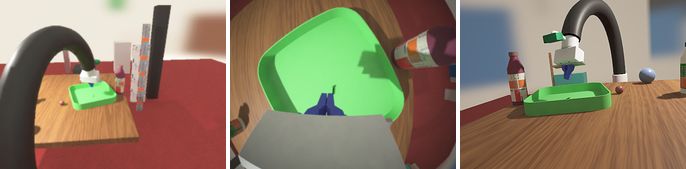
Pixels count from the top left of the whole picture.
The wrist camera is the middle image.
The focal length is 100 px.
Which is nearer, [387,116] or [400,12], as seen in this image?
[387,116]

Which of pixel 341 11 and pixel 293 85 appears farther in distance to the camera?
pixel 293 85

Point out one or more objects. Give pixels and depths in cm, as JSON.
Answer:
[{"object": "bolt", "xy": [333, 89], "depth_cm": 18.8}, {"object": "bottle", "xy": [430, 48], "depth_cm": 8.2}, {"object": "tray", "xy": [329, 64], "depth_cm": 18.7}]

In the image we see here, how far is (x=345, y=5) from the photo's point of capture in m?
0.180

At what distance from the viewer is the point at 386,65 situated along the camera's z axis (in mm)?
172

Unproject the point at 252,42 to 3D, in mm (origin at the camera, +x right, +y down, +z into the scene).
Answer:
(-265, -126, 175)

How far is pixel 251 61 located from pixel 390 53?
365 millimetres

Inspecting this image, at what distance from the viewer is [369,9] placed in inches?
7.18

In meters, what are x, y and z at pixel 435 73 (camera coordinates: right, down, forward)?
(1.680, -0.183, 1.189)

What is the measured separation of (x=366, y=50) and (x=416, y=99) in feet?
5.007

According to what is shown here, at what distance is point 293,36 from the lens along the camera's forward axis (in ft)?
0.534

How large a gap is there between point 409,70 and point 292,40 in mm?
279

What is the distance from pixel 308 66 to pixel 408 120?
279 mm

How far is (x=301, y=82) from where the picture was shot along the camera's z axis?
18.8 cm

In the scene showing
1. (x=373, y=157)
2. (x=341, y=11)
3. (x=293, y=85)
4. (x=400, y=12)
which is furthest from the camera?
(x=400, y=12)

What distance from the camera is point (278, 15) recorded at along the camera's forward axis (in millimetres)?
174

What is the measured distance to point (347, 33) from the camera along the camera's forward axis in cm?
18.3

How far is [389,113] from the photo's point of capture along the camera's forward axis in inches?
7.64
